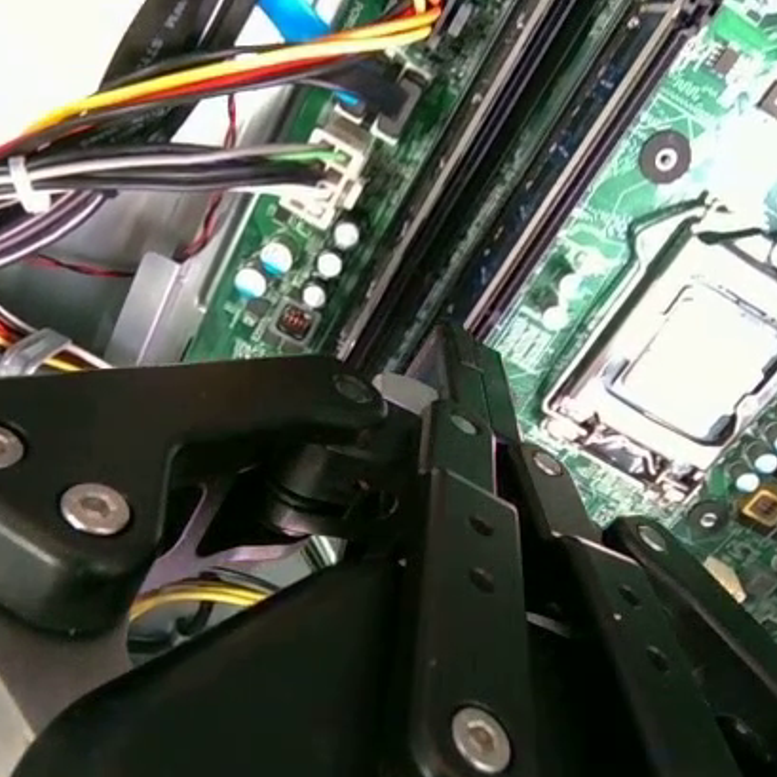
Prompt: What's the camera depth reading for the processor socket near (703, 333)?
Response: around 19.0 cm

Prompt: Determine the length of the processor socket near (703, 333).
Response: around 7.2 cm

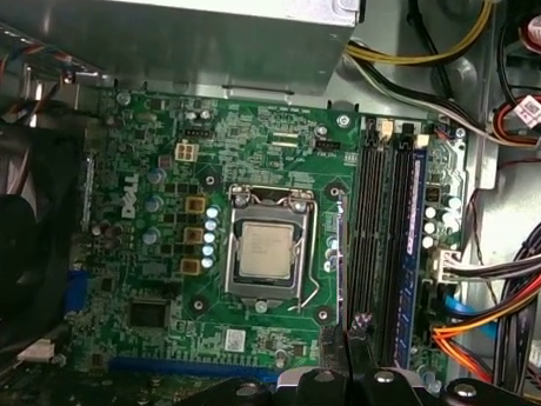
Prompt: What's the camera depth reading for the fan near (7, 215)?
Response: around 17.7 cm

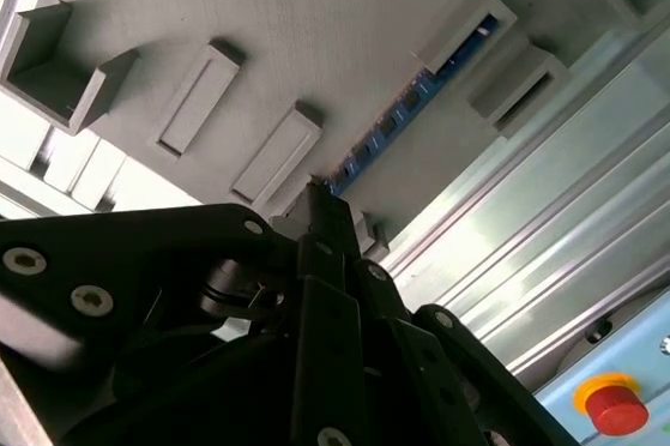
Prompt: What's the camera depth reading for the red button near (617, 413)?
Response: around 26.4 cm

